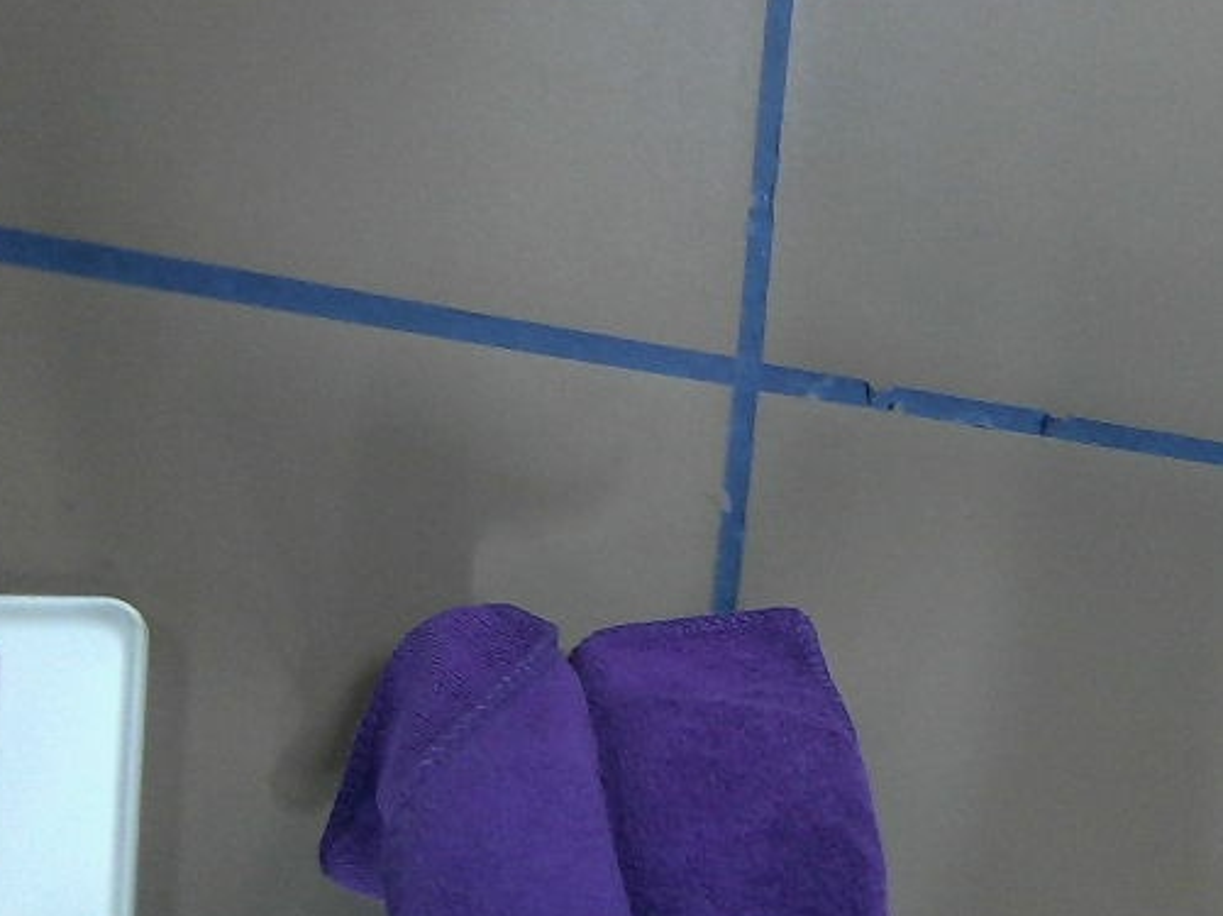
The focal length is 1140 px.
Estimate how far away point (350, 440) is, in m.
0.35
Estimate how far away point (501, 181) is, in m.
0.37
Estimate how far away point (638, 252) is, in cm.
38.4
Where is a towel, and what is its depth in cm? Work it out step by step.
Location: (735, 777)
Endpoints: (616, 837), (865, 777)
Size in the image = sqrt((865 - 616)^2 + (837 - 777)^2) = 256 px
True size: about 6.4 cm
Depth = focal length * true size / size in the image = 1140 * 6.4 / 256 = 28.5 cm
